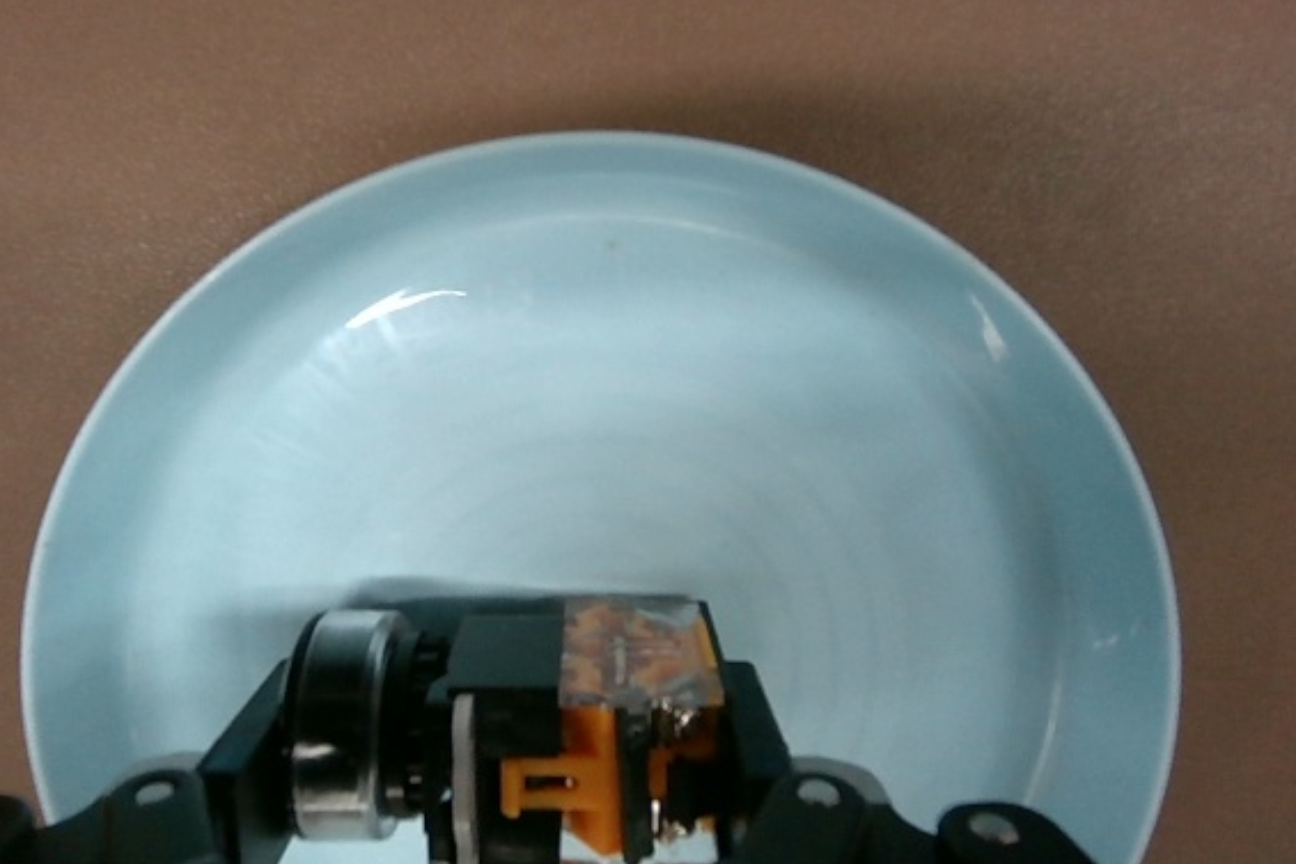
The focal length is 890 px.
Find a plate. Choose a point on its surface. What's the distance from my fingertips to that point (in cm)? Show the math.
Where the fingertips would meet: at (513, 728), depth ≈ 16.4 cm
Plate: at (549, 360), depth ≈ 14.6 cm
Forward = object depth − fingertip depth = 14.6 − 16.4 = -1.8 cm
Right of the fingertips ≈ 0.7 cm
Down from the fingertips ≈ -6.7 cm
Distance = √(forward² + right² + down²) = √((-1.8)² + 0.7² + (-6.7)²) = 7.0 cm
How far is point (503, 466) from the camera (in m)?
0.150
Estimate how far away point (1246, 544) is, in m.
0.157
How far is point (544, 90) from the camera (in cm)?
14.4
